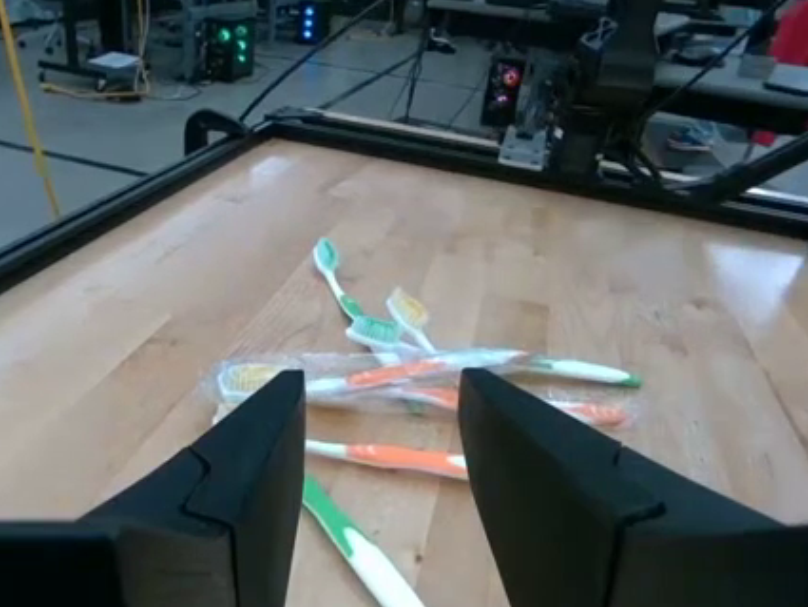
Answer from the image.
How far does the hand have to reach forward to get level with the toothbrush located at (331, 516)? about 118 mm
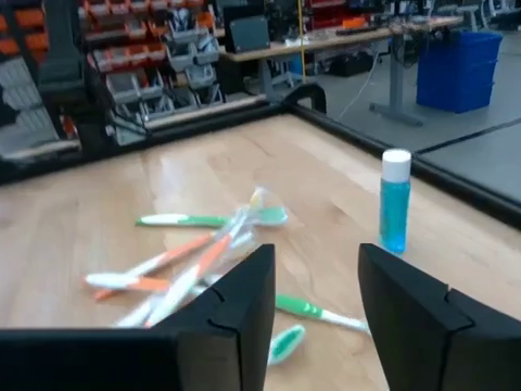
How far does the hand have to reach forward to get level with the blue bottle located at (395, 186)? about 181 mm
